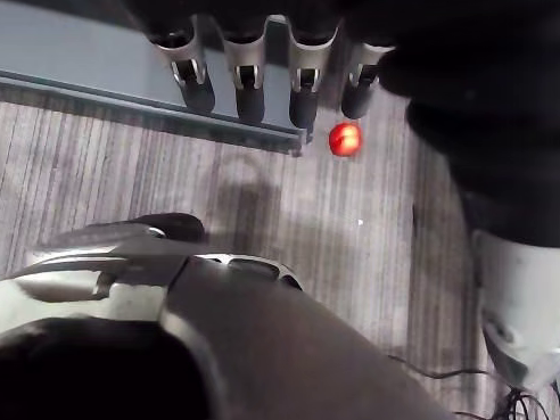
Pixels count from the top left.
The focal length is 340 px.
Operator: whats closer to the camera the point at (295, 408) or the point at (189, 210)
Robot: the point at (295, 408)
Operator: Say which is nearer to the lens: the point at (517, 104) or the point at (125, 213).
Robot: the point at (517, 104)
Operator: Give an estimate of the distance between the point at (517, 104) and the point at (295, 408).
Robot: roughly 0.081 m
